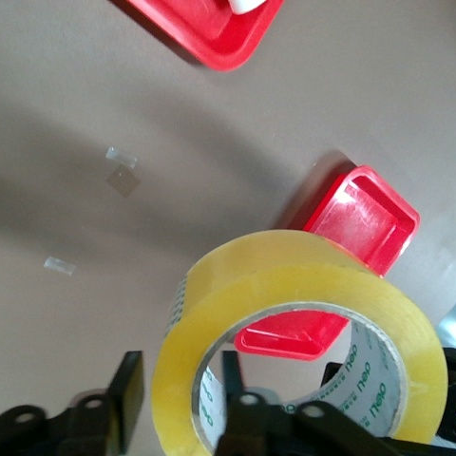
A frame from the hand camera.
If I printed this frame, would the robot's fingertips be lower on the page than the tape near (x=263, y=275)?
Yes
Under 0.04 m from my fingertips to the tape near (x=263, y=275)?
No
